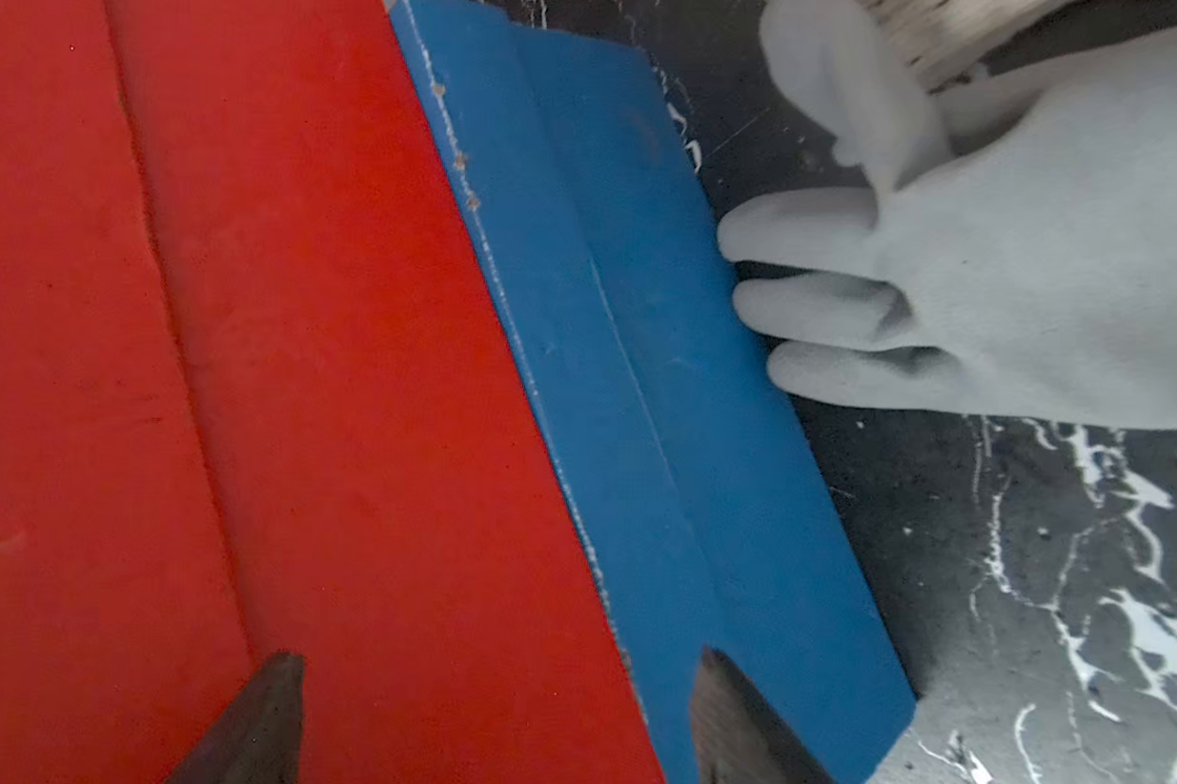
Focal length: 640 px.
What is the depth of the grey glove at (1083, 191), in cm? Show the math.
Actual span ≈ 8.3 cm
Edge pixels: (1074, 423), (1090, 50)
Apparent span = √((1090 - 1074)² + (423 - 50)²) = 373 px
Distance from the camera = focal length · actual span / apparent span = 640 · 8.3 / 373 = 14.2 cm
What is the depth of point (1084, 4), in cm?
16.1
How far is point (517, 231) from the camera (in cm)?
18.3
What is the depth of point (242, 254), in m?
0.137
